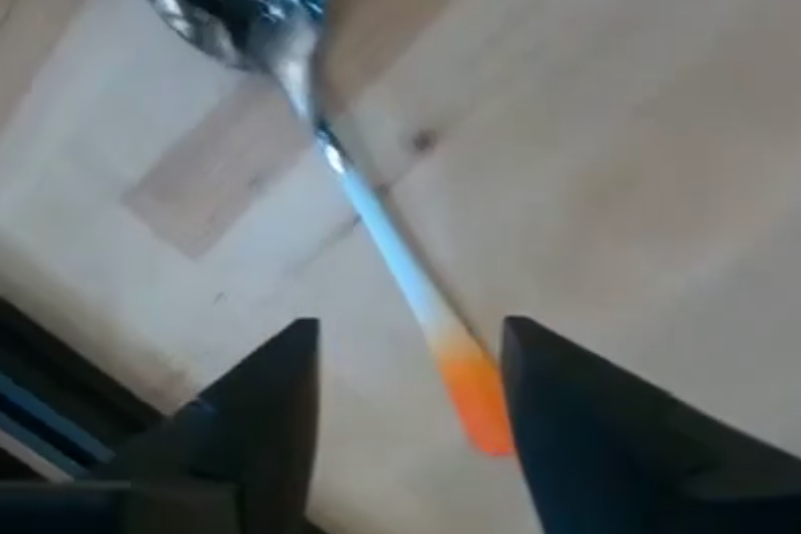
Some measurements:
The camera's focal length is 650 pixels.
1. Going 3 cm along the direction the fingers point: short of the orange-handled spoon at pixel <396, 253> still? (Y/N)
Y.
